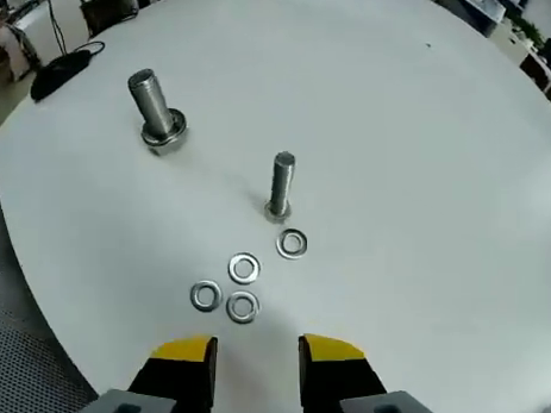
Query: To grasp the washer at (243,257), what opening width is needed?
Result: Close to 0.019m.
